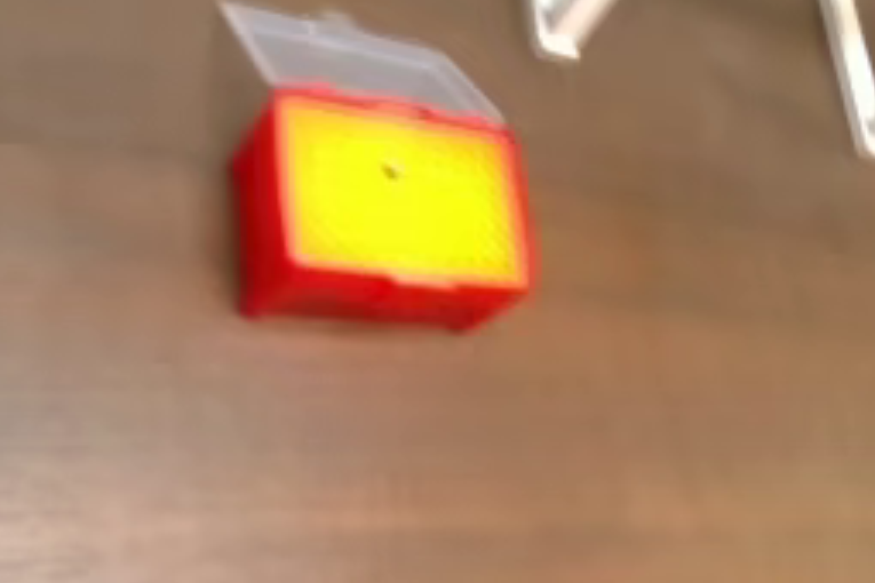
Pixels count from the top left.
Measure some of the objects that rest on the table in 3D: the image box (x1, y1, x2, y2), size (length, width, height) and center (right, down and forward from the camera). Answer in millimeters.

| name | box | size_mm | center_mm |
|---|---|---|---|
| red and yellow box | [233, 89, 535, 329] | [125, 93, 58] | [-31, -30, 516] |

